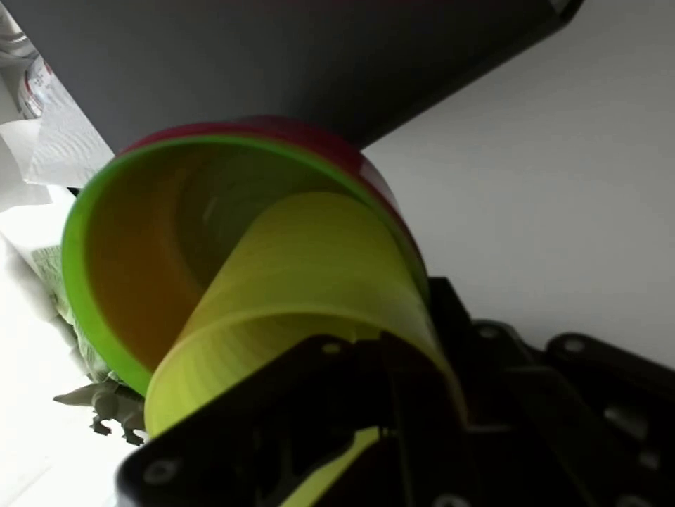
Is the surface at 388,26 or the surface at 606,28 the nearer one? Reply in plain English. the surface at 388,26
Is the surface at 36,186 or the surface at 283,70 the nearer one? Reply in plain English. the surface at 283,70
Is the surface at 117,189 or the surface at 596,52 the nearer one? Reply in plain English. the surface at 117,189
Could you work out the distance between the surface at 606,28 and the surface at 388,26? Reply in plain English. 19.5 cm
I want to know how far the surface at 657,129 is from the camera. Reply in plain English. Looks like 34.1 cm.
